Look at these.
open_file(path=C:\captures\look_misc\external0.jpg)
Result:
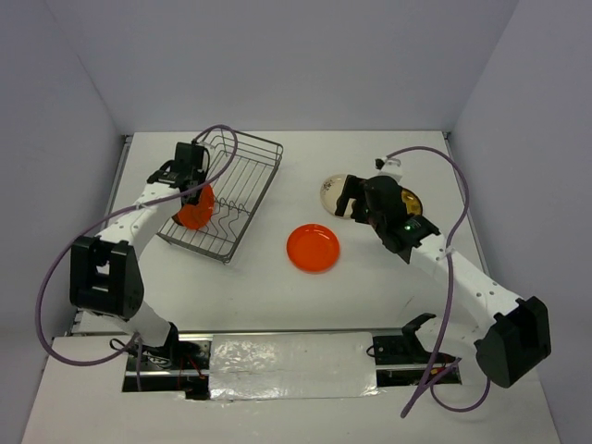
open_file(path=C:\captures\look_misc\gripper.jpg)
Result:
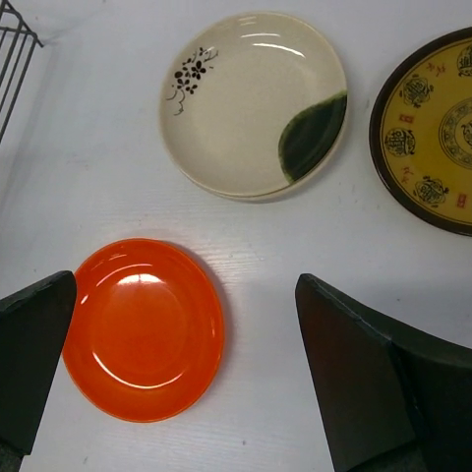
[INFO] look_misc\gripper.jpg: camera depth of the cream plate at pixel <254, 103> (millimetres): 325
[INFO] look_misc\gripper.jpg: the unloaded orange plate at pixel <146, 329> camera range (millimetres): 330
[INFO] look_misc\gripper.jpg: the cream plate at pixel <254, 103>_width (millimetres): 154
